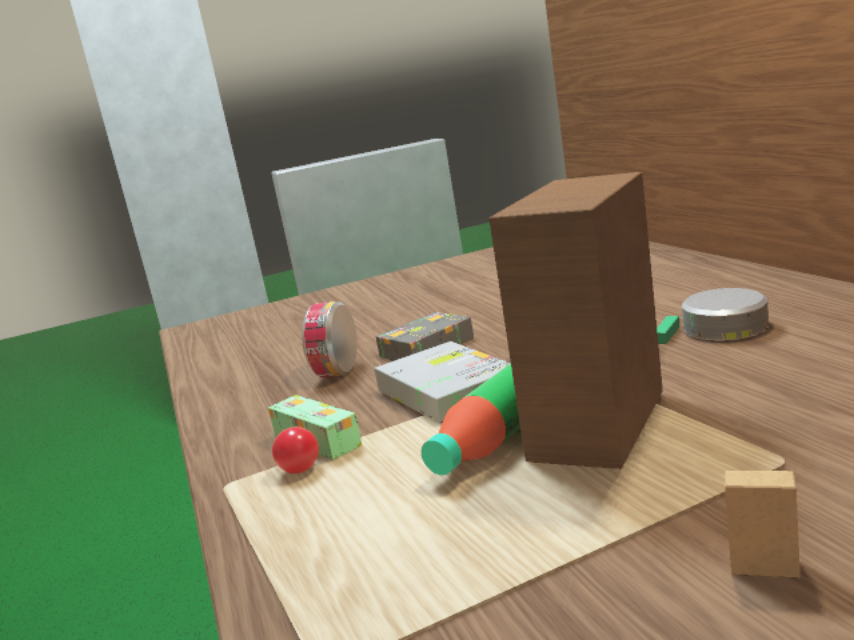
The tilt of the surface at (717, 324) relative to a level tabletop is 90°.
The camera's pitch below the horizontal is 16°.
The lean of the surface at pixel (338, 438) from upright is 0°.
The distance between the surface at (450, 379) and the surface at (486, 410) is 5.1 inches.
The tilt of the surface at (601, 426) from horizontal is 90°.
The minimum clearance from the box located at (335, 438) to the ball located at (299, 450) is 0.3 inches.
